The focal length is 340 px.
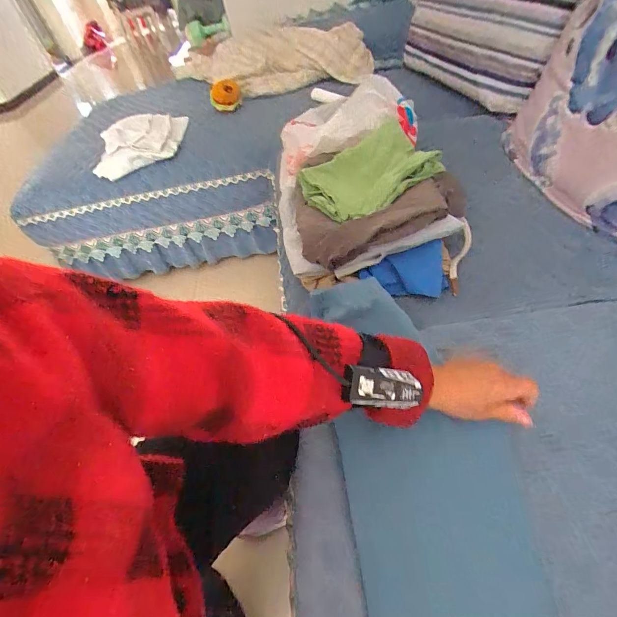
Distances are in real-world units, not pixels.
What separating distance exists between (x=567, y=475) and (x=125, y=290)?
0.460 meters

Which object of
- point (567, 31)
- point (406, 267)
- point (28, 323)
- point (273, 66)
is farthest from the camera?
point (273, 66)

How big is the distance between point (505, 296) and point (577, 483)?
0.896 ft

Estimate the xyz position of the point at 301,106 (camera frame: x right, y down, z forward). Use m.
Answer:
(-0.022, -0.681, 1.151)

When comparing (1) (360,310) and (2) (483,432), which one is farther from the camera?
(1) (360,310)

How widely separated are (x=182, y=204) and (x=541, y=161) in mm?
940

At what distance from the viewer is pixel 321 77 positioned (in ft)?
4.019

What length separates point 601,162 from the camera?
602mm

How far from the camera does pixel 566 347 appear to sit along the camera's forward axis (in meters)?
0.456

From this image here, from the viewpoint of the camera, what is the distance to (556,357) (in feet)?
1.464

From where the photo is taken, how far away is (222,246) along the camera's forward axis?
119.9 cm

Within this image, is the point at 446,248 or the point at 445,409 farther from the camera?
the point at 446,248

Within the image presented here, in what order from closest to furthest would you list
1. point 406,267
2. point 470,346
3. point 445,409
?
point 445,409
point 470,346
point 406,267

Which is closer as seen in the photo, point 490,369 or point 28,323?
point 28,323

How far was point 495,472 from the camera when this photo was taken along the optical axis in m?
0.367

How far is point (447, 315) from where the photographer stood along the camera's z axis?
51.6 centimetres

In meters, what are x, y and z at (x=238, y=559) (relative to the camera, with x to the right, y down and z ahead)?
(-0.138, 0.491, 0.667)

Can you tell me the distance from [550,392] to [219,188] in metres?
0.944

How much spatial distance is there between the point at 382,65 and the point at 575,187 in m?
1.215

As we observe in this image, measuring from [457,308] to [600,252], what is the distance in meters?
0.298

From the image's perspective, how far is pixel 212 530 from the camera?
530 millimetres

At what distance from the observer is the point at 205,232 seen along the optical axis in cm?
114.2

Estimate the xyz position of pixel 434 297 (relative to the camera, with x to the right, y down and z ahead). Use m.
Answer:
(0.197, -0.016, 0.534)
